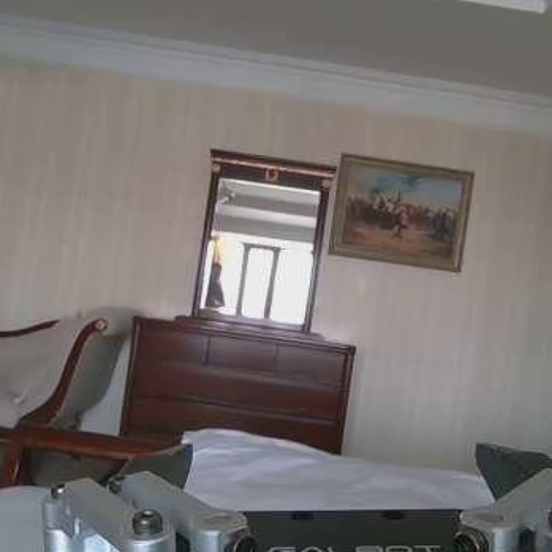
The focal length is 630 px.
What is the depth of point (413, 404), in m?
3.60
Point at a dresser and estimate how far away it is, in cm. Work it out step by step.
Location: (198, 375)
Opposite edges: (127, 375), (344, 405)
Size in the image = √((344 − 127)² + (405 − 375)²) = 219 px
Physical size ≈ 109.9 cm
Distance from the camera = focal length × physical size ÷ size in the image = 630 × 109.9 ÷ 219 = 316.2 cm
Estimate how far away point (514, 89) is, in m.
3.55
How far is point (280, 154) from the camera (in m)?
3.59
